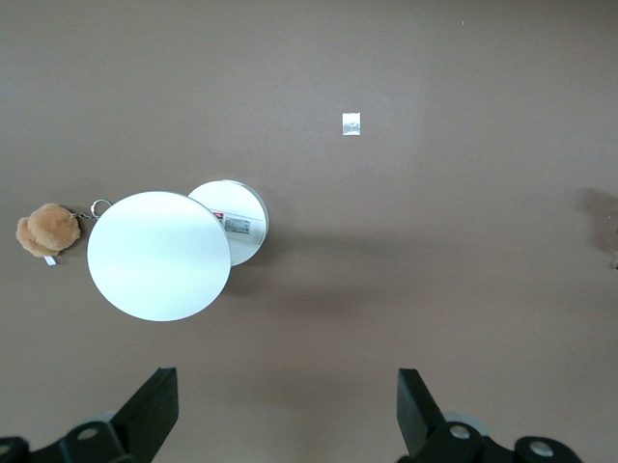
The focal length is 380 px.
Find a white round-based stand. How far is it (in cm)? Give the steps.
Position in the image: (241, 211)
Endpoints: (215, 181), (258, 249)
Size in the image = sqrt((258 - 215)^2 + (249 - 181)^2) = 80 px
Actual size: about 10.7 cm
Depth = focal length * actual size / size in the image = 380 * 10.7 / 80 = 50.8 cm
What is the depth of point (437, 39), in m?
0.49
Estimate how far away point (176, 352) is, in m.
0.58
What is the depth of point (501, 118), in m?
0.51
